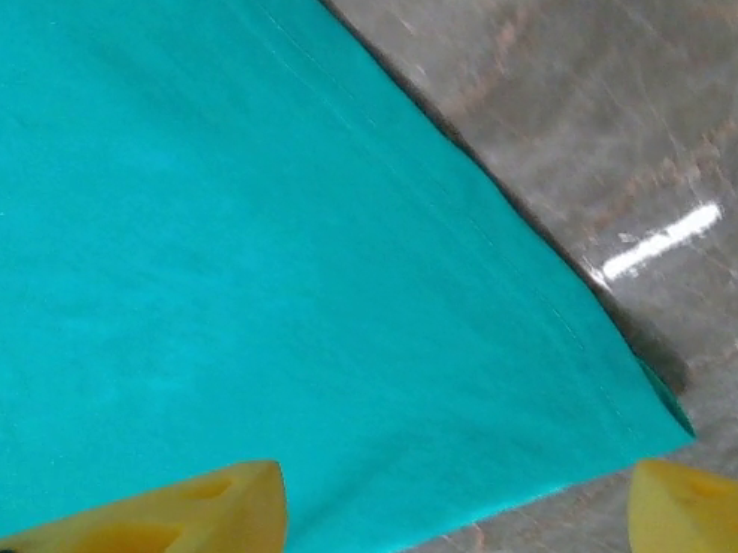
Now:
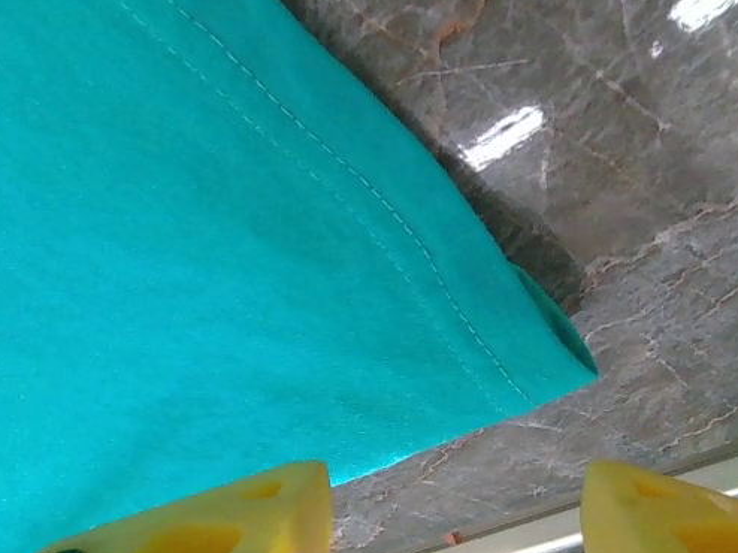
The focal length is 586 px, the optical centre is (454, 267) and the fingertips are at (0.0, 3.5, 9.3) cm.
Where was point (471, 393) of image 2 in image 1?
[606, 443]
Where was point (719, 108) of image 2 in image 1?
out of view
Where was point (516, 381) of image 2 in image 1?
[637, 436]
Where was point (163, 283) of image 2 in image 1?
[408, 354]
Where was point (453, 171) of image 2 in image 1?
[599, 295]
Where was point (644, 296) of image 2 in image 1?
[731, 385]
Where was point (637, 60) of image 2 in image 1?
[713, 237]
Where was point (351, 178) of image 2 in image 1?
[537, 297]
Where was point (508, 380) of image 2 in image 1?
[632, 435]
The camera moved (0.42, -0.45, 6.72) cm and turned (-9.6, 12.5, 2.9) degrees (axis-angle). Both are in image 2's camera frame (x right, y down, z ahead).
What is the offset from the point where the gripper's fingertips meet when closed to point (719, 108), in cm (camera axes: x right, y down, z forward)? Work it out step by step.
Match in image 1: out of view, so can't triangulate
Estimated depth ≈ 9.1 cm
Right of the camera = (x − centre x) × depth ÷ focal length = (719 − 454) × 9.1 ÷ 586 = 4.1 cm
Down from the camera = (y − centre y) × depth ÷ focal length = (108 − 267) × 9.1 ÷ 586 = -2.5 cm
Offset = (right, down, depth) − fingertips = (4.1, -2.5, 9.1) − (0.0, 3.5, 9.3) = (4.1, -6.0, -0.2) cm
Between the fingers? no
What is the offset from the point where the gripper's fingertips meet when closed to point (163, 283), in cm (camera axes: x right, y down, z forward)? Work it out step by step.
Match in image 1: (408, 354)
Lens distortion: small
With the camera's turn undone = (408, 354) rotated by (9.6, -12.5, -2.9) degrees = (278, 262)
Shift in x = 278 − 163 = 115 px
Pixels from centre = 278 − 454 = -176 px
Depth = (focal length × move right − pixels from centre × move ahead) ÷ shift = (586 × 0.42 − (-176) × 6.72) ÷ 115 = (246.12 − (-1182.72)) ÷ 115 = 1428.84 ÷ 115 = 12.4 cm
Right of the camera = (x − centre x) × depth ÷ focal length = (163 − 454) × 12.4 ÷ 586 = -6.2 cm
Down from the camera = (y − centre y) × depth ÷ focal length = (283 − 267) × 12.4 ÷ 586 = 0.3 cm
Offset = (right, down, depth) − fingertips = (-6.2, 0.3, 12.4) − (0.0, 3.5, 9.3) = (-6.2, -3.2, 3.1) cm
Between the fingers? no
